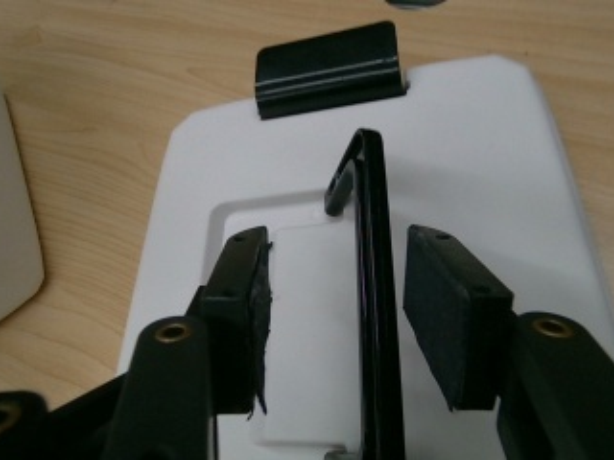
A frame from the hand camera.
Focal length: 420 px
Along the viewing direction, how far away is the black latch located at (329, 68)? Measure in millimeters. 184
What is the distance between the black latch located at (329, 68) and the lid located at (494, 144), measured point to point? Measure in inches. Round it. 3
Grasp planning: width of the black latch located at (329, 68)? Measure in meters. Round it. 0.03
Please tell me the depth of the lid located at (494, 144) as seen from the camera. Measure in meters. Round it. 0.16
